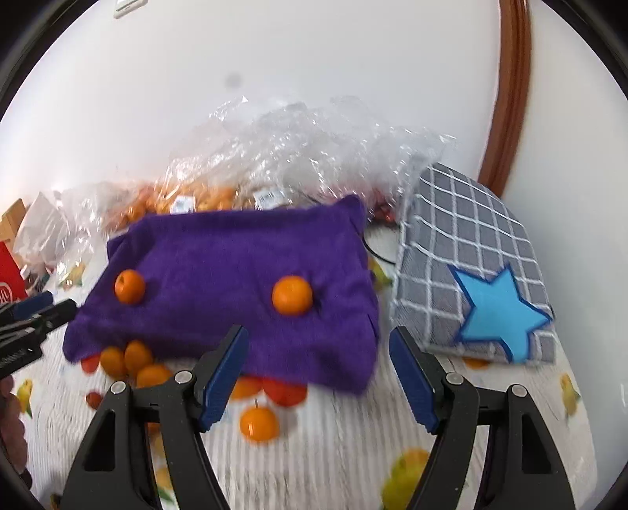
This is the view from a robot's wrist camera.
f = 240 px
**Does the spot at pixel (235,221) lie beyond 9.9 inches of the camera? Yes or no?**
yes

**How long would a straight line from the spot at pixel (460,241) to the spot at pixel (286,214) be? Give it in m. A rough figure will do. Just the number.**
0.25

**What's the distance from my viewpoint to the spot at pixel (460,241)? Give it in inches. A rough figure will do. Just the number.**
12

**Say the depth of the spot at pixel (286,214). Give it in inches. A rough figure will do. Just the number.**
13

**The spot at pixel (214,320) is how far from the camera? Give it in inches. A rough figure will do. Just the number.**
9

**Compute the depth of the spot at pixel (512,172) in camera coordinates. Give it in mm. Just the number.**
389

